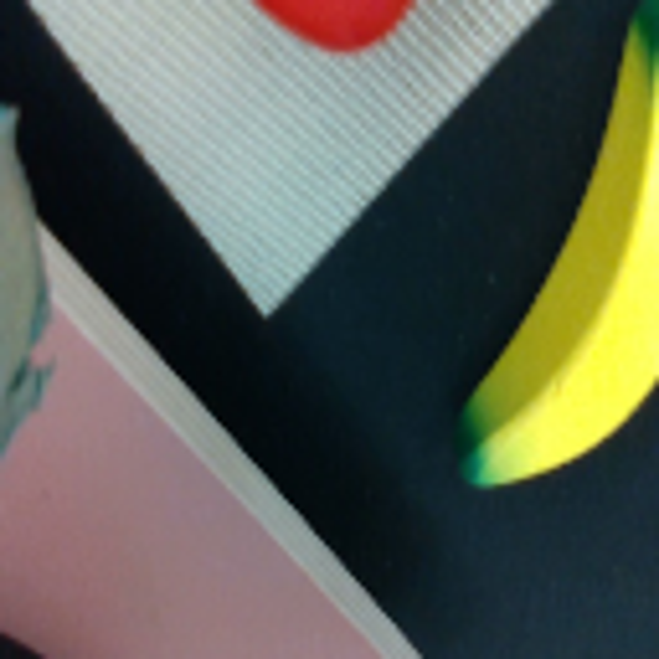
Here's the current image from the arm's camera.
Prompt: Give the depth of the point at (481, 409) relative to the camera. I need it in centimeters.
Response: Looks like 16.6 cm.

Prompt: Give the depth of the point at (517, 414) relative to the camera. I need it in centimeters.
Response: Looks like 15.7 cm.

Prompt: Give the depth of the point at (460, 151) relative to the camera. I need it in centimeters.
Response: Looks like 14.4 cm.

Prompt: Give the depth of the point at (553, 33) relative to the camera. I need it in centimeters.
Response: Looks like 13.4 cm.

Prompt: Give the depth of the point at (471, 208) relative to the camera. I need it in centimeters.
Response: Looks like 14.9 cm.

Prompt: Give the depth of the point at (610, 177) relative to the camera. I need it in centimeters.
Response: Looks like 14.2 cm.

